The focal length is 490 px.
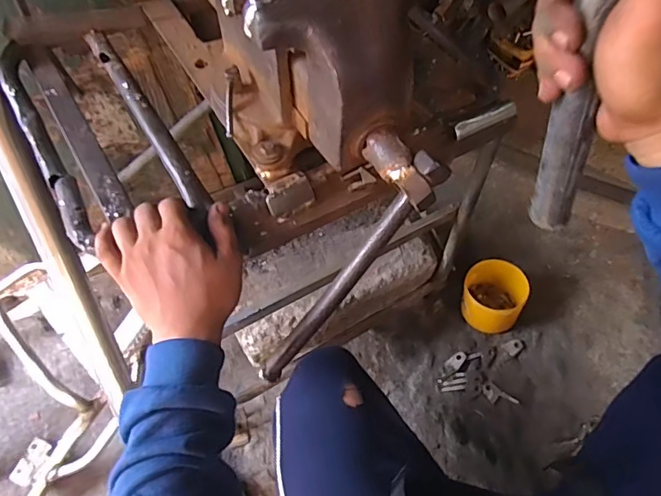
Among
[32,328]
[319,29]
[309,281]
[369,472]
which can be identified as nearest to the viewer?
[319,29]

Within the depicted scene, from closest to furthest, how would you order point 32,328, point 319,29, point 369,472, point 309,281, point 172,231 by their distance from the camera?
point 319,29 < point 172,231 < point 369,472 < point 309,281 < point 32,328

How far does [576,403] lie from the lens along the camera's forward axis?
2.651 feet

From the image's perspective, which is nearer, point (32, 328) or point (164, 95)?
point (164, 95)

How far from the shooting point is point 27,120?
1.757ft

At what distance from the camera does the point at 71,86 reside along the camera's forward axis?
661 millimetres

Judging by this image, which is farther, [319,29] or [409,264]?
[409,264]

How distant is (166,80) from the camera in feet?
2.566

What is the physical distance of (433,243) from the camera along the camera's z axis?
832 mm

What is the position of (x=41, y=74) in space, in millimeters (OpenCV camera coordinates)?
(-315, -191, 562)

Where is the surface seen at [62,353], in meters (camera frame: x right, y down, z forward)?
(-0.469, 0.186, 0.912)

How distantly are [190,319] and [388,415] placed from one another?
31.9cm

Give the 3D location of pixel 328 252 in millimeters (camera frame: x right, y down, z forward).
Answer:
(0, 7, 779)

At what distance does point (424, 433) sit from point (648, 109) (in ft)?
2.372

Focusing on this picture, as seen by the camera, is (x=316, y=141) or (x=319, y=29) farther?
(x=316, y=141)

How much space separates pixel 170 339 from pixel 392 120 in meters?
0.240

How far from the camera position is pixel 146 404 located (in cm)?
34.6

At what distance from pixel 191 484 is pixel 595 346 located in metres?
0.793

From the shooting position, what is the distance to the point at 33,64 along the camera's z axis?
22.66 inches

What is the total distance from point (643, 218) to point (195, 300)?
31.3cm

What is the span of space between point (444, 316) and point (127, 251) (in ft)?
2.141

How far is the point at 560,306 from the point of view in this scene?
910 mm

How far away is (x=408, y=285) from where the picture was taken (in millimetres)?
824
